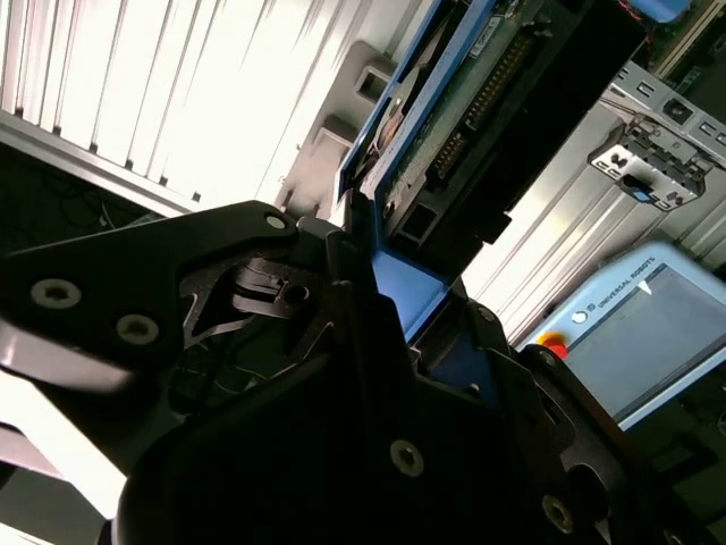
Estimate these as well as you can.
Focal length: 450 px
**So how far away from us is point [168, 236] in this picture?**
Roughly 87 mm

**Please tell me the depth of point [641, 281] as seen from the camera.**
Roughly 505 mm

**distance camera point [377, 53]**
Roughly 423 mm

